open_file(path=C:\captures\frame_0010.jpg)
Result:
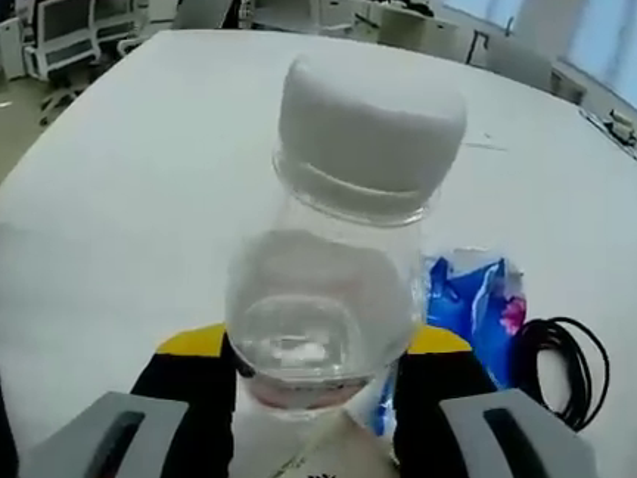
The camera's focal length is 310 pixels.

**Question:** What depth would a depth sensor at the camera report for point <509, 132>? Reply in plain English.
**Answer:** Point <509, 132> sits 509 millimetres from the camera.

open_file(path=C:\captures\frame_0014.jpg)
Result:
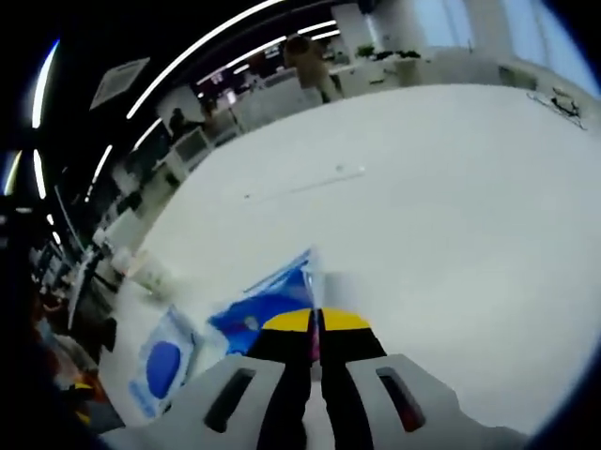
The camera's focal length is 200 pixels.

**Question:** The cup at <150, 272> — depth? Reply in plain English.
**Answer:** The depth of the cup at <150, 272> is 248 millimetres.

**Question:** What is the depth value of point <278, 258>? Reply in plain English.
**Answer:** In camera coordinates, point <278, 258> has a depth of 253 millimetres.

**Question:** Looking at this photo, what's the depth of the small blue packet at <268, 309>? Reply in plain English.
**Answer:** The image puts the small blue packet at <268, 309> at a depth of 150 millimetres.

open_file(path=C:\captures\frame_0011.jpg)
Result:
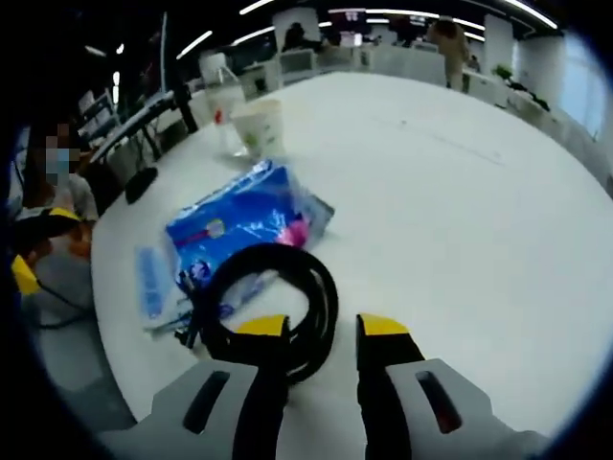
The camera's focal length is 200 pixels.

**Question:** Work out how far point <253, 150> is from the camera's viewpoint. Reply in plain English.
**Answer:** From the lens, point <253, 150> is about 255 millimetres away.

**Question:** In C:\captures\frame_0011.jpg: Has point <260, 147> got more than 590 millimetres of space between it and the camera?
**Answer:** no

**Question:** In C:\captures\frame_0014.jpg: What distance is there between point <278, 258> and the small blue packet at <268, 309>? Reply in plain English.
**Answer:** The actual distance between point <278, 258> and the small blue packet at <268, 309> is close to 106 millimetres.

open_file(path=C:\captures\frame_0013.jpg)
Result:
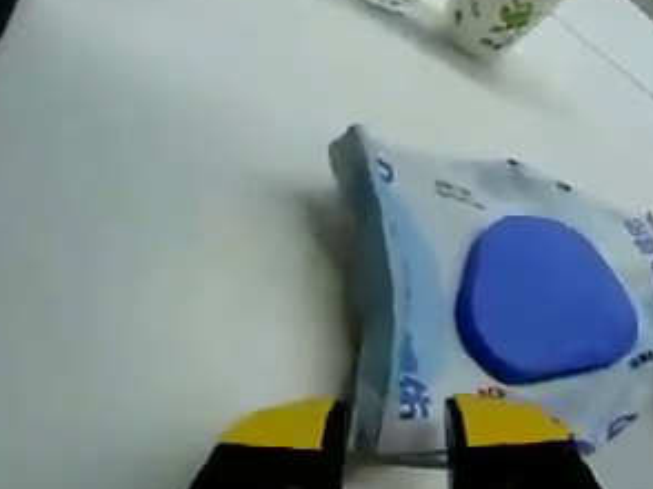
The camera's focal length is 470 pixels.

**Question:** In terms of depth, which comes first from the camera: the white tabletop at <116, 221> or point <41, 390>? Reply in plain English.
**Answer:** Between the white tabletop at <116, 221> and point <41, 390>, the one more in the foreground is point <41, 390>.

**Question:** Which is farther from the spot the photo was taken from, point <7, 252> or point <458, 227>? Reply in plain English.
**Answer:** Depth comparison of point <7, 252> and point <458, 227>: the farther is point <458, 227>.

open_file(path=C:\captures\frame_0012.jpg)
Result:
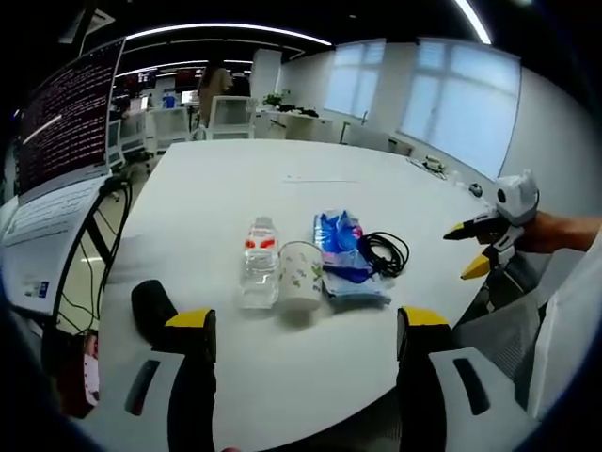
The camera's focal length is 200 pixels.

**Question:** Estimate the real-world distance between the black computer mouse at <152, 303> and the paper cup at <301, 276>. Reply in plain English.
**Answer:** The actual distance between the black computer mouse at <152, 303> and the paper cup at <301, 276> is close to 206 millimetres.

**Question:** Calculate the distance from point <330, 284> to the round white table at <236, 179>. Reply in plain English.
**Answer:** The real-world distance between point <330, 284> and the round white table at <236, 179> is approximately 430 millimetres.

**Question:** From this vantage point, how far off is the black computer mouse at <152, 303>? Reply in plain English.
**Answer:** The black computer mouse at <152, 303> lies at roughly 187 millimetres from the camera.

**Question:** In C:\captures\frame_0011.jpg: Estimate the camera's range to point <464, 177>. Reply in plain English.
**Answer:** Looking through the camera, point <464, 177> is about 208 millimetres away.

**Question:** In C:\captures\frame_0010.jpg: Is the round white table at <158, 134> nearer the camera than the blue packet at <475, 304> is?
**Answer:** no

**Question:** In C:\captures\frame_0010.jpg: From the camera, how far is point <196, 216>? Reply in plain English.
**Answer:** The estimated depth of point <196, 216> from the camera is 248 millimetres.

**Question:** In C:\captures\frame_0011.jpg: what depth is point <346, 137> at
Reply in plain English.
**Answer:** The depth of point <346, 137> is 297 millimetres.

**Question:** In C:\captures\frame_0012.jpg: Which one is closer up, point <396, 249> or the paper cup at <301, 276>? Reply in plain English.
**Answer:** Between point <396, 249> and the paper cup at <301, 276>, the one closer to the camera is the paper cup at <301, 276>.

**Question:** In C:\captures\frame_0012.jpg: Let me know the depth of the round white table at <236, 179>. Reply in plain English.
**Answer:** By my estimate, the round white table at <236, 179> is 559 millimetres from the camera.

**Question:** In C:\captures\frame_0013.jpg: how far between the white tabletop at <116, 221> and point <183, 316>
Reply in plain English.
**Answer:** Straight-line distance, the white tabletop at <116, 221> to point <183, 316>: 36 millimetres.

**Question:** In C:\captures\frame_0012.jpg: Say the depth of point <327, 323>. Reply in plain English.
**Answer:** The estimated depth of point <327, 323> from the camera is 247 millimetres.

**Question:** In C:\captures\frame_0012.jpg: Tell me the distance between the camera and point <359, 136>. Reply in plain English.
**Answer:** From where the picture was taken, point <359, 136> is about 1754 millimetres away.

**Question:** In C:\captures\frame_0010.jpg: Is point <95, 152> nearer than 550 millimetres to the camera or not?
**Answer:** yes

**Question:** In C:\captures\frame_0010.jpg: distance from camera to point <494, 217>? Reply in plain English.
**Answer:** The range from the camera to point <494, 217> is 312 millimetres.

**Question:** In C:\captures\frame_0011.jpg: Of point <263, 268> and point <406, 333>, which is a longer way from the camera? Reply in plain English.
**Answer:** From the camera's viewpoint, the farther of point <263, 268> and point <406, 333> is point <263, 268>.

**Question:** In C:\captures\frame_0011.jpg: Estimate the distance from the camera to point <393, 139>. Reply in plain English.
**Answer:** The camera sees point <393, 139> at a depth of 281 millimetres.

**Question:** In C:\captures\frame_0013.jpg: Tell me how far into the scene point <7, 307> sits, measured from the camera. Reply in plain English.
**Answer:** Point <7, 307> appears at a camera distance of 108 millimetres.

